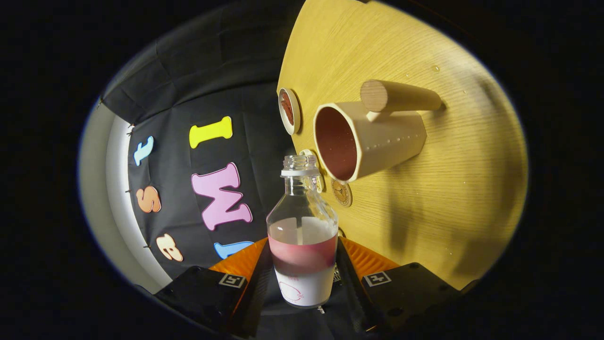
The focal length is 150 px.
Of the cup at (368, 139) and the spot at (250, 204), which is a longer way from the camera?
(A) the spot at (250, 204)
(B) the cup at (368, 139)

(A) the spot at (250, 204)

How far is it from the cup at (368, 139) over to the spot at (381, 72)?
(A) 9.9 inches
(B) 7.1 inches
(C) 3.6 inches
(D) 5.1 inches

(B) 7.1 inches

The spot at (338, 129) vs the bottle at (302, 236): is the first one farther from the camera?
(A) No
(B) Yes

(B) Yes

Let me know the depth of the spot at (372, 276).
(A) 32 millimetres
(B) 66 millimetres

(B) 66 millimetres

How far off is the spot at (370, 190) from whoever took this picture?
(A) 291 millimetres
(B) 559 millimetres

(A) 291 millimetres

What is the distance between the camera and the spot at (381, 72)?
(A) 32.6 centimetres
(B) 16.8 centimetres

(B) 16.8 centimetres

